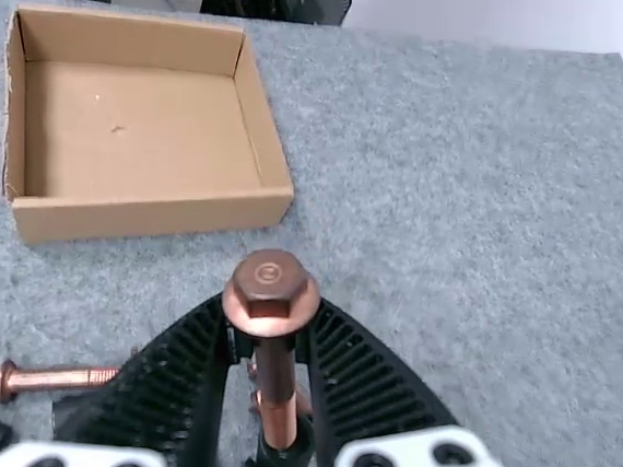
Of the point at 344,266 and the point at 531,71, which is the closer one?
the point at 344,266

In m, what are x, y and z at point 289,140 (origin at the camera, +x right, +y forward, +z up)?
(-0.018, 0.401, 0.076)

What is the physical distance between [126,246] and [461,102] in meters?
0.350

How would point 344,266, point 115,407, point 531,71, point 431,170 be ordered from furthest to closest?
point 531,71, point 431,170, point 344,266, point 115,407

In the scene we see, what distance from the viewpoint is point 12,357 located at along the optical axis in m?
0.255

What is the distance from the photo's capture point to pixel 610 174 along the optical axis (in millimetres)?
488

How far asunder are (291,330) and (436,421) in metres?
0.038

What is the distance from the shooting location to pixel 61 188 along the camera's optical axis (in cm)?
31.4

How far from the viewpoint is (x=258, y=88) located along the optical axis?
1.172 feet

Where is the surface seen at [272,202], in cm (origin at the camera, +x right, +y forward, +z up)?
(-2.4, 30.6, 1.9)

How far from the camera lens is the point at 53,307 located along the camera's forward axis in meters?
0.274

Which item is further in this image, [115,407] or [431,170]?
[431,170]

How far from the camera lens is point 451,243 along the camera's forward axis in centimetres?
38.6

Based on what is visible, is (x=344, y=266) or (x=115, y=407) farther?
(x=344, y=266)

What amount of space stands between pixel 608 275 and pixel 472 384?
17.3 cm

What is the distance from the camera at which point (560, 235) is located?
42.3cm

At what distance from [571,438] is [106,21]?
40.7cm

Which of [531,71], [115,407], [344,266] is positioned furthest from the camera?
[531,71]

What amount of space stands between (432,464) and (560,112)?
1.754 feet

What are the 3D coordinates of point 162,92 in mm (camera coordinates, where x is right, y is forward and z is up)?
(-115, 375, 109)

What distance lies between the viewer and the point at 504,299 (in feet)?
1.210

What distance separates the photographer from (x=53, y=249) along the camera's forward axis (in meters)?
0.293

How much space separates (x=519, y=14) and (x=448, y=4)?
13.7cm
